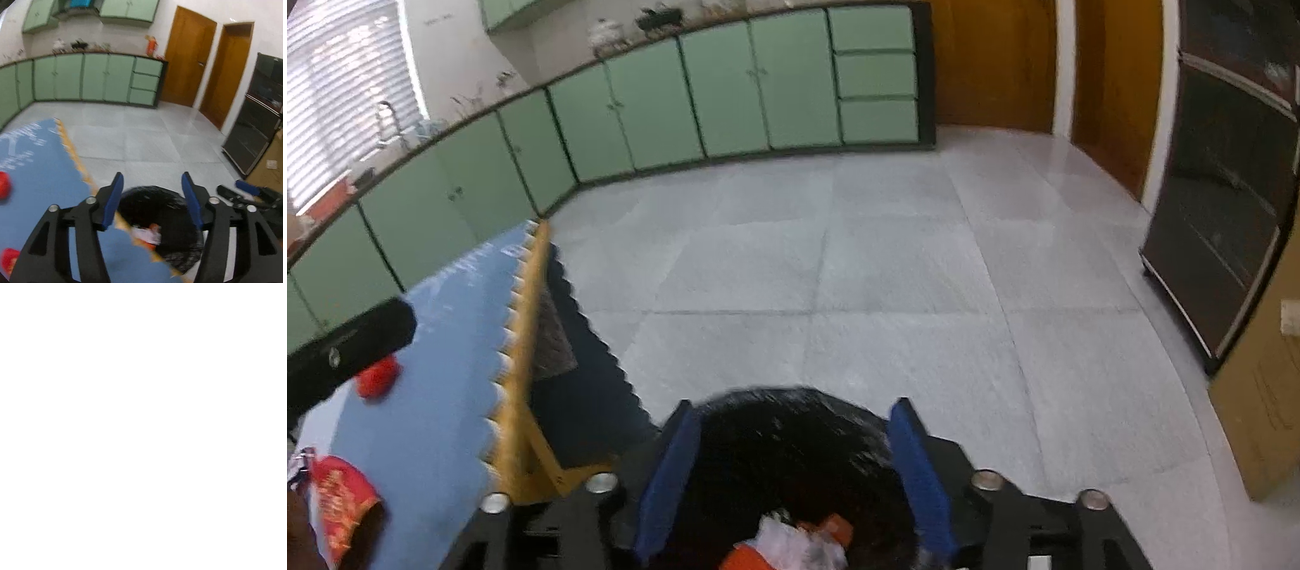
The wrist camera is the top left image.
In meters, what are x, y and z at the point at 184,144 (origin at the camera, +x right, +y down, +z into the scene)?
(0.444, 0.035, 1.335)

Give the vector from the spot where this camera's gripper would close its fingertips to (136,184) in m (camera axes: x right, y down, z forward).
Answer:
(-0.044, 0.240, 0.715)

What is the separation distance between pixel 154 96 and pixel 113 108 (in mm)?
623

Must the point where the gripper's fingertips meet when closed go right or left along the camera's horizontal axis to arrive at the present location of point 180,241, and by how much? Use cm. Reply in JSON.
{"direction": "right", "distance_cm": 11.7}

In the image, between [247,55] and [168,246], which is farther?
[247,55]

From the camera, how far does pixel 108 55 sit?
4.867ft

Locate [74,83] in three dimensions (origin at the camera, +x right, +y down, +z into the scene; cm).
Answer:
(-98.3, -83.4, 163.6)

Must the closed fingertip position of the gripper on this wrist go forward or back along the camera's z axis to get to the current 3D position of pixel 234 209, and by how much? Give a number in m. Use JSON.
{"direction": "back", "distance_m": 0.064}

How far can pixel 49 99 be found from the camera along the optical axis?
169.8 centimetres

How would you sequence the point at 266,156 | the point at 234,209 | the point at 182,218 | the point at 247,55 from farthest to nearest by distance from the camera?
1. the point at 247,55
2. the point at 266,156
3. the point at 182,218
4. the point at 234,209

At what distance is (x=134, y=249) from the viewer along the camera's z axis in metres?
0.135

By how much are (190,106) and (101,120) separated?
1948 millimetres

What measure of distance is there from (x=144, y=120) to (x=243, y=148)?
119.0 centimetres

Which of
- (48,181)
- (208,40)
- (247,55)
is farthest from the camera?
(208,40)

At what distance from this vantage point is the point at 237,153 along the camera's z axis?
108.3cm

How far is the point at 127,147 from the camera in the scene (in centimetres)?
114.4

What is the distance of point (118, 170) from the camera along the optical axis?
0.918 metres

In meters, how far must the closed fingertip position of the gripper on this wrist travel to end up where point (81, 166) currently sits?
0.189

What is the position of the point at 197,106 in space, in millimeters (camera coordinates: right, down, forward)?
(1163, -749, 2558)

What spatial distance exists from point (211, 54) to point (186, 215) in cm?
275.1

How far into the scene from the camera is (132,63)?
1588mm

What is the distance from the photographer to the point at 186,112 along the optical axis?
222.2 centimetres

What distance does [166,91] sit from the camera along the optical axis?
7.851 feet

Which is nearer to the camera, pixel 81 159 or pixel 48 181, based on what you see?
pixel 48 181

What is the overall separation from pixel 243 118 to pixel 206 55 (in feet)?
5.785

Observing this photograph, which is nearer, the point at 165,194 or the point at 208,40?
the point at 165,194

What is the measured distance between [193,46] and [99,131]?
223.8 cm
